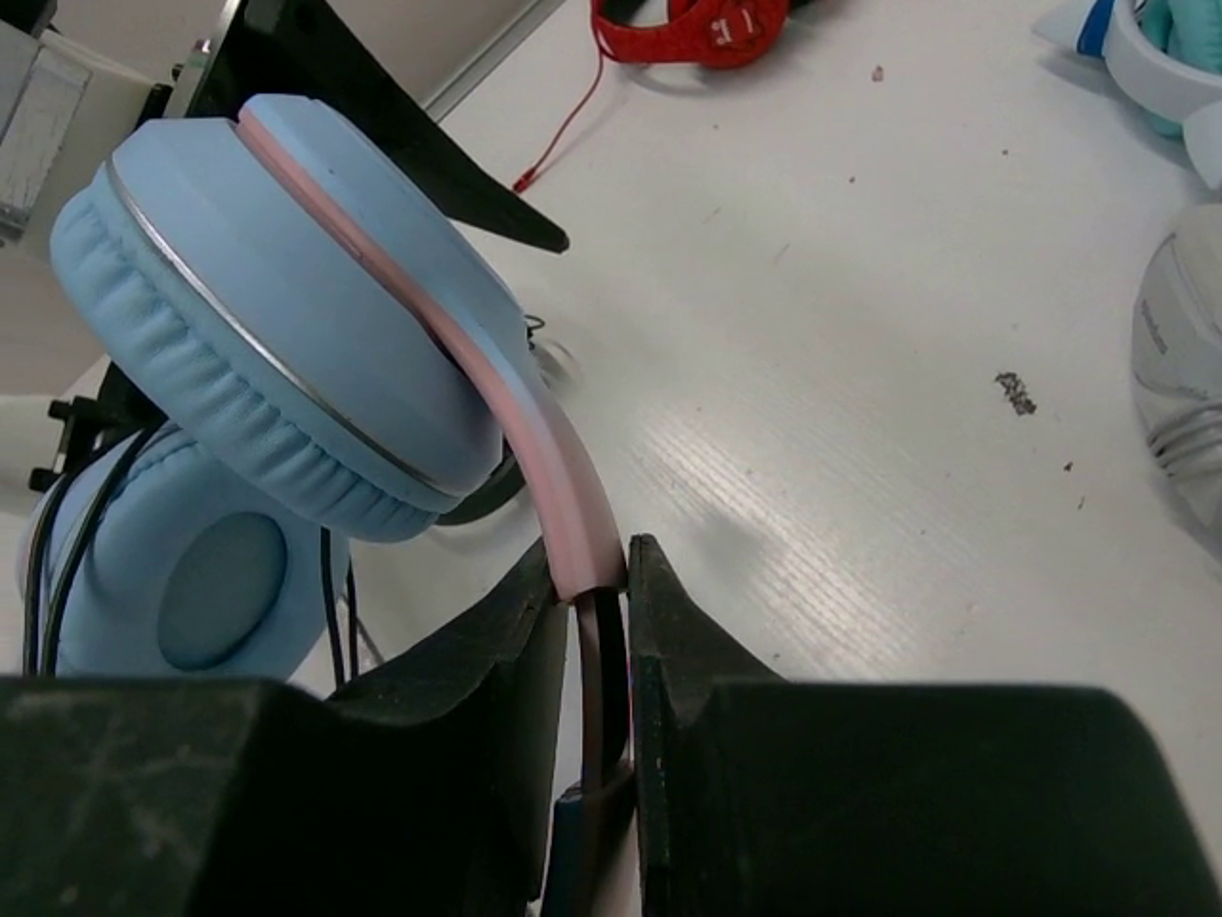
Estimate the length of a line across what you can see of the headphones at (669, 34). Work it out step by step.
Actual size: about 14.3 cm
Endpoints: (596, 34), (779, 34)
Size in pixels = 779 - 596 = 183 px
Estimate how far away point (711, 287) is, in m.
0.508
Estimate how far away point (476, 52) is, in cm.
75.2
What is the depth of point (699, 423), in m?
0.472
